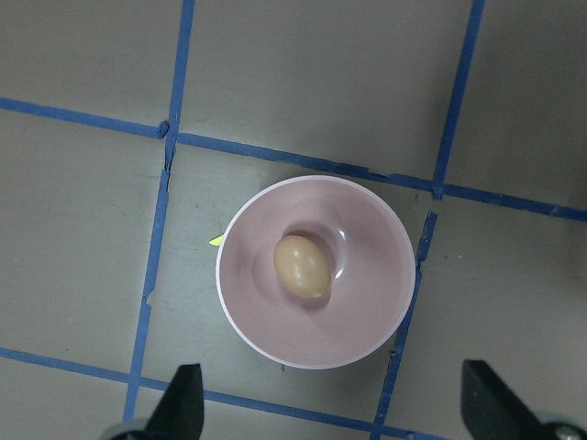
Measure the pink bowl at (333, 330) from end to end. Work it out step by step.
Actual span ≈ 14.7 cm
Opposite edges: (216, 272), (414, 272)
Span in pixels = 414 − 216 = 198 px
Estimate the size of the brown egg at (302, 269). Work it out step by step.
Actual span ≈ 5.0 cm
Opposite edges: (302, 236), (302, 296)
Span in pixels = 296 − 236 = 60 px
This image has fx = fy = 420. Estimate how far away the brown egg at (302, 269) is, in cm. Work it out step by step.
Depth = focal length × actual span / span in pixels = 420 × 5.0 / 60 = 35.0 cm
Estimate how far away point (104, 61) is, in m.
0.36
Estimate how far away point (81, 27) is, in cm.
36.0
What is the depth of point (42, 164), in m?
0.38
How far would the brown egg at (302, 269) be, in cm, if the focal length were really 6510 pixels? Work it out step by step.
Depth = focal length × actual span / span in pixels = 6510 × 5.0 / 60 = 542.5 cm
